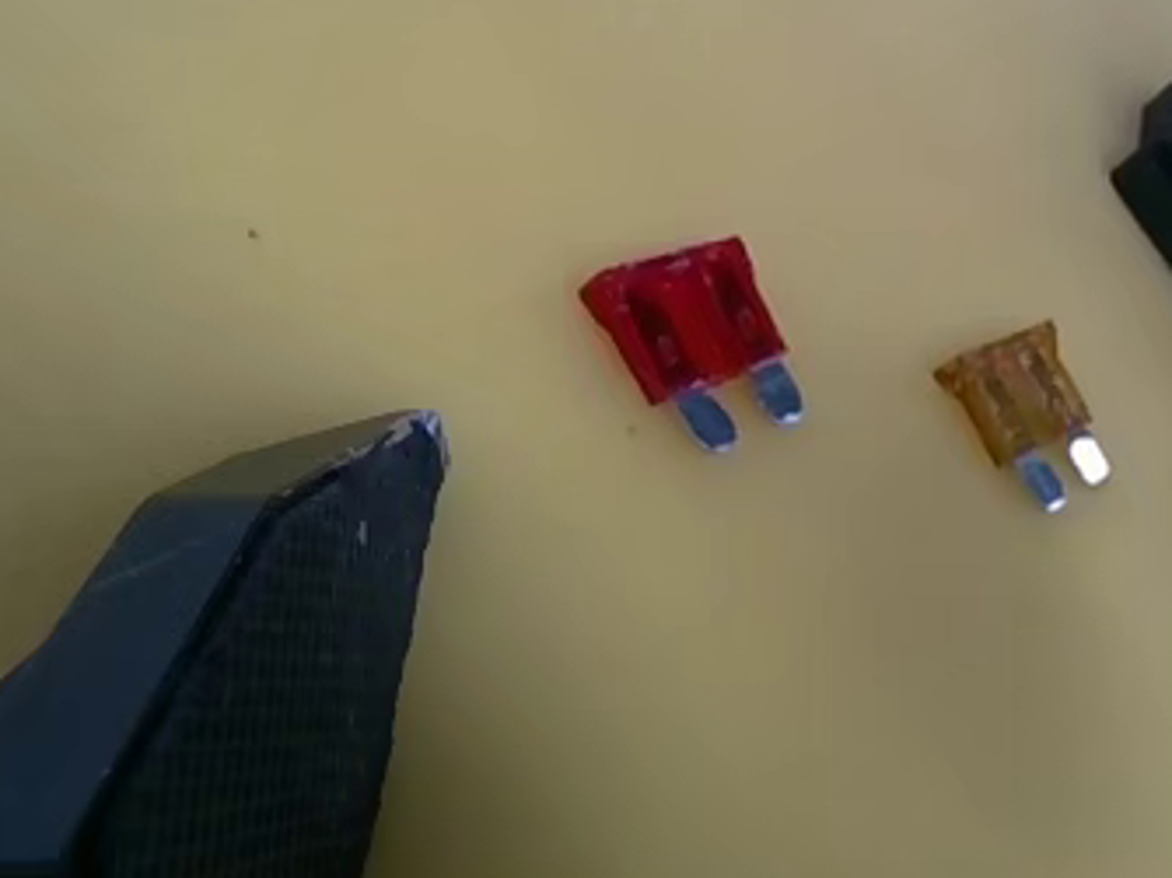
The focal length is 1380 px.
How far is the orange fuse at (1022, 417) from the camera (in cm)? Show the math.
True size ≈ 1.9 cm
Endpoints: (991, 343), (1060, 508)
Apparent size = √((1060 - 991)² + (508 - 343)²) = 179 px
Distance from the camera = focal length · true size / apparent size = 1380 · 1.9 / 179 = 14.6 cm
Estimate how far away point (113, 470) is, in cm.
9.1
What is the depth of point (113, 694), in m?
0.061
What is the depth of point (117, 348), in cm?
9.6
